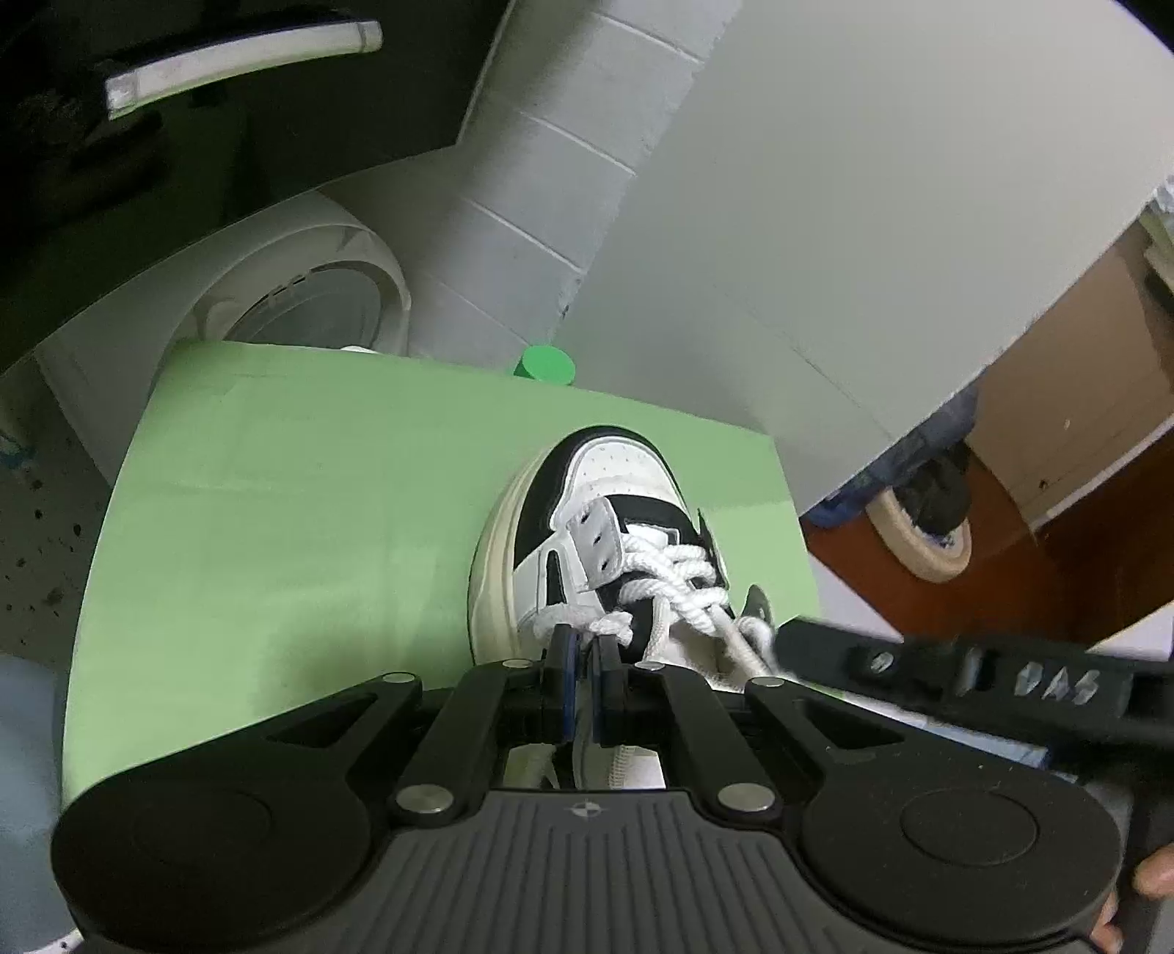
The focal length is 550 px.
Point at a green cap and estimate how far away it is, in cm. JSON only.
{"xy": [544, 362], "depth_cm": 43.9}
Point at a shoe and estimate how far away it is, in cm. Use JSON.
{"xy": [593, 541], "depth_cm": 20.9}
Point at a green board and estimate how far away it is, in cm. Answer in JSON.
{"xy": [299, 508], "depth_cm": 25.3}
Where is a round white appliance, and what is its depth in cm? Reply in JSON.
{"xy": [295, 273], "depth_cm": 32.8}
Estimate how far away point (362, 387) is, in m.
0.30
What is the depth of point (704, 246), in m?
0.36
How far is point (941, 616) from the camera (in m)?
1.02
